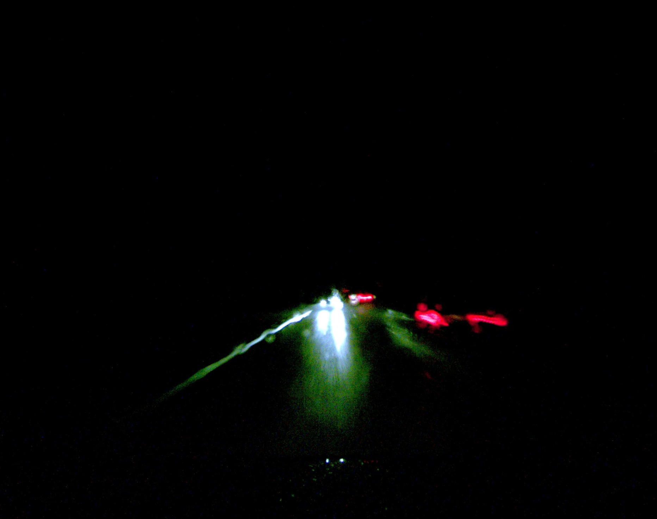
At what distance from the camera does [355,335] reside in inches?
477

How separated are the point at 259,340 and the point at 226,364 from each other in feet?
11.6

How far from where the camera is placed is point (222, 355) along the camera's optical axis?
7.78 metres

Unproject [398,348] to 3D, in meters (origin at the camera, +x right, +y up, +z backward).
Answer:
(2.02, -2.56, -9.08)

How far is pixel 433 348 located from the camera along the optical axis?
7.12 m

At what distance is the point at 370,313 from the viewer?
24.4 meters

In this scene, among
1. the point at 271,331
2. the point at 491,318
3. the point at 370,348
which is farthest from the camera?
the point at 271,331

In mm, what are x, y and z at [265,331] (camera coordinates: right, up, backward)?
(-2586, -2910, -12810)

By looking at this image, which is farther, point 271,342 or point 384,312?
point 384,312

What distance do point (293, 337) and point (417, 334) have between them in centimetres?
592

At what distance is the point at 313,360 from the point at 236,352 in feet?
7.61

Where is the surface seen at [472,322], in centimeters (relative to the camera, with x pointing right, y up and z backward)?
(281, -122, -622)

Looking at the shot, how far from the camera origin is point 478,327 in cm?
617

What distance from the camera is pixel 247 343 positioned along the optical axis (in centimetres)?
982

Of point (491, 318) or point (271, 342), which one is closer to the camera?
point (491, 318)

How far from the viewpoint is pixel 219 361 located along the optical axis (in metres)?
7.37

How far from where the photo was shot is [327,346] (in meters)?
10.0

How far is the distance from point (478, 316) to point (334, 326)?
396 inches

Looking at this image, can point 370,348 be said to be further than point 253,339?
No

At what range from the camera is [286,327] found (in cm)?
1628

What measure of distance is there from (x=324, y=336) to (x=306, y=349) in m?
2.79

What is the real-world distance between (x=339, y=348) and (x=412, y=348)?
2.15 m

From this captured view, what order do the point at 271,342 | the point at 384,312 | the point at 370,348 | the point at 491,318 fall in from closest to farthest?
the point at 491,318
the point at 370,348
the point at 271,342
the point at 384,312
